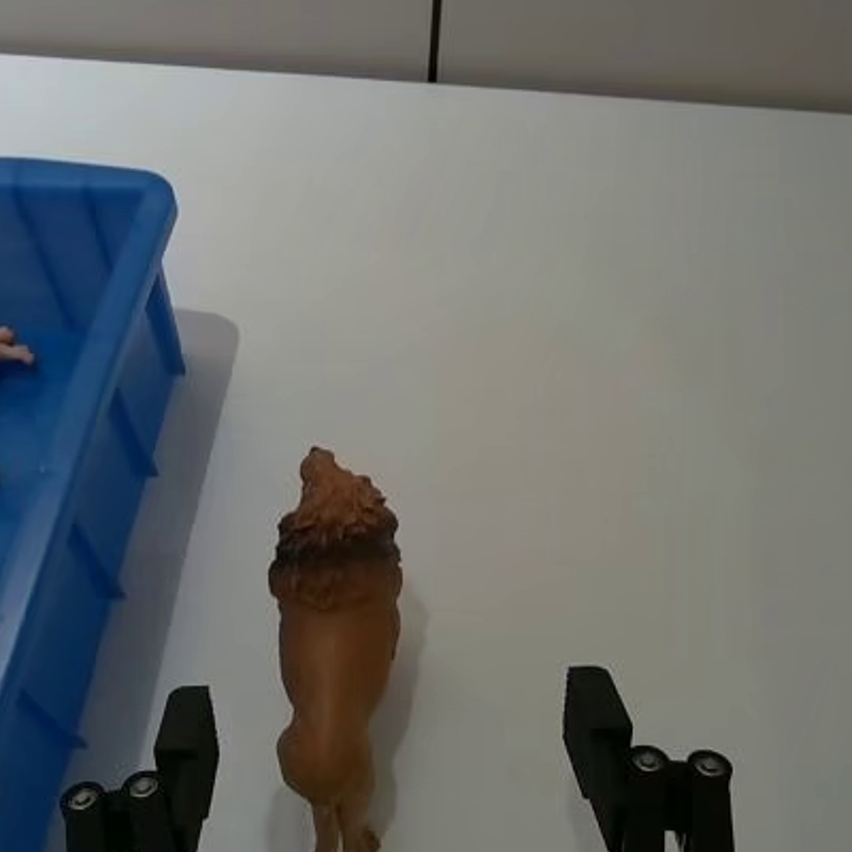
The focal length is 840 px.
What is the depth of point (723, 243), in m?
0.351
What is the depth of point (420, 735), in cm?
24.0
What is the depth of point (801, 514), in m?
0.279
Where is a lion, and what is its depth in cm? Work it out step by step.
Position in the image: (331, 642)
Edge pixels: (280, 667), (390, 667)
Apparent size = 390 - 280 = 110 px
Real size ≈ 2.7 cm
Distance from the camera = focal length × real size / apparent size = 840 × 2.7 / 110 = 20.6 cm
